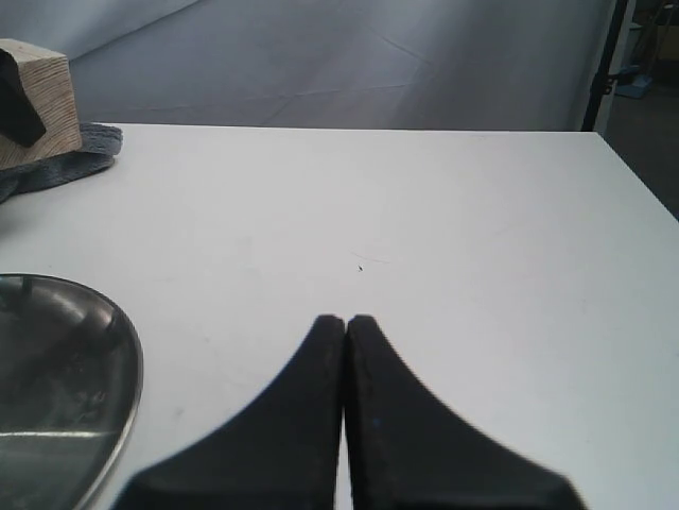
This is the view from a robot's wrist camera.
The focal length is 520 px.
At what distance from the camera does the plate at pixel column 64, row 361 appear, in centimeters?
32.8 cm.
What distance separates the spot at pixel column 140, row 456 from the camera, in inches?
Maybe 11.2 in.
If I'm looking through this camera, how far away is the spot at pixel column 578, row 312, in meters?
0.385 m from the camera.
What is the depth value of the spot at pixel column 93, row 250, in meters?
Looks like 0.445 m.
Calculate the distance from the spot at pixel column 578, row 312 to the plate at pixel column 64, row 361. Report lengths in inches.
roughly 13.8 in
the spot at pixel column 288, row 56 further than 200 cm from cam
No.
